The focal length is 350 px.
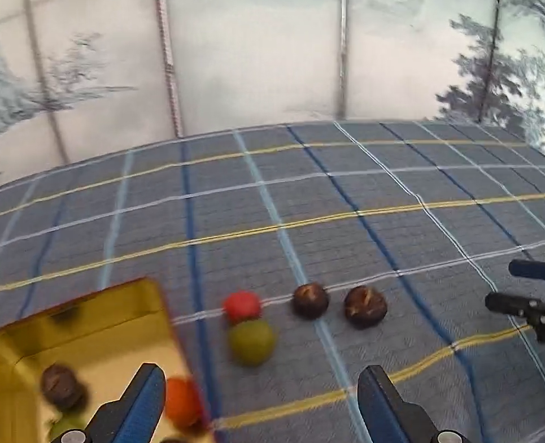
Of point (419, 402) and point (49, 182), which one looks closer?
point (419, 402)

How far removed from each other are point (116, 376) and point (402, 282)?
292 mm

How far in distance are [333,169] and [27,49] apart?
1079 millimetres

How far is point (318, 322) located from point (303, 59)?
854 mm

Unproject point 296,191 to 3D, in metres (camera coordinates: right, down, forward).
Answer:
(0.034, -0.043, 0.485)

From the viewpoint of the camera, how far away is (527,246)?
0.392m

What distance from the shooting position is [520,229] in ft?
1.381

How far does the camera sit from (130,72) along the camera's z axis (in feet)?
2.922

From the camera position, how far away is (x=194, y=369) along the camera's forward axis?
0.263 m

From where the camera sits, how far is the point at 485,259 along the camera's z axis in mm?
369

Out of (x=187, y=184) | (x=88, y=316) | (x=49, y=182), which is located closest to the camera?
(x=88, y=316)

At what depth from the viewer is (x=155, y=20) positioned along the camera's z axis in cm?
79.1

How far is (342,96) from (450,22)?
17.63 inches

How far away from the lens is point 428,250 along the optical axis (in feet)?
1.252

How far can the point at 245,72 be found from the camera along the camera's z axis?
926 mm

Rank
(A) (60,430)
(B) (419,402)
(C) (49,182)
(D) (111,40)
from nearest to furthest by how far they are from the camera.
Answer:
(A) (60,430) → (B) (419,402) → (C) (49,182) → (D) (111,40)

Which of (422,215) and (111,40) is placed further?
(111,40)

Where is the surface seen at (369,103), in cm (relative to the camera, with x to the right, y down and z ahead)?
(30.7, -38.3, 103.8)

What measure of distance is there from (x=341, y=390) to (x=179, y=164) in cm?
44.9

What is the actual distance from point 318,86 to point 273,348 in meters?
0.909

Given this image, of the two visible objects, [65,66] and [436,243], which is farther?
[65,66]

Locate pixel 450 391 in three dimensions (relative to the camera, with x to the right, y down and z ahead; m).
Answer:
(0.151, 0.135, 0.235)

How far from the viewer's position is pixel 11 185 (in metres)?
0.579
